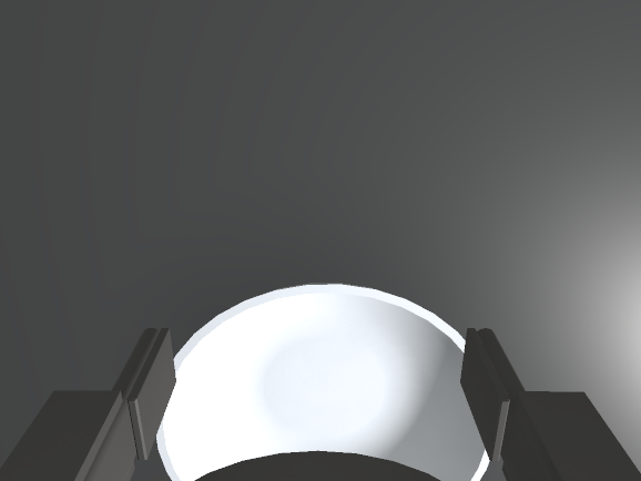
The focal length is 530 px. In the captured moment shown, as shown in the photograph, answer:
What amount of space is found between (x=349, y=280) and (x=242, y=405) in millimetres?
67

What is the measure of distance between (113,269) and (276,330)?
2.50 inches

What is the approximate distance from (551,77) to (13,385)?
22.8 cm

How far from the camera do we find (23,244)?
18.8cm

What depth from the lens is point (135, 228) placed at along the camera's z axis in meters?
0.186

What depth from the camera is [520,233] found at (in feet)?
0.618

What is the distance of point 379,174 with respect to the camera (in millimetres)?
180

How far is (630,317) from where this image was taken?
20.1cm

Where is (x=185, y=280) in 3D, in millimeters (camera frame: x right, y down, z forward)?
(-49, 15, 194)

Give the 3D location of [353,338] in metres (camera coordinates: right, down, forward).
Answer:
(0.012, 0.037, 0.199)

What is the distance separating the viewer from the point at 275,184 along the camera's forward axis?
18.1cm

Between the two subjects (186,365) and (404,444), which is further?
(404,444)

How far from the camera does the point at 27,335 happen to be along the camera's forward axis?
202 millimetres

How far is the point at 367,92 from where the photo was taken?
17.0 cm

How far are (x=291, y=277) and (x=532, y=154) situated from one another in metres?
0.093

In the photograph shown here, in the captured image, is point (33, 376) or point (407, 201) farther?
point (33, 376)

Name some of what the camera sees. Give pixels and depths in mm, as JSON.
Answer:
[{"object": "bowl", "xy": [323, 386], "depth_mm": 207}]
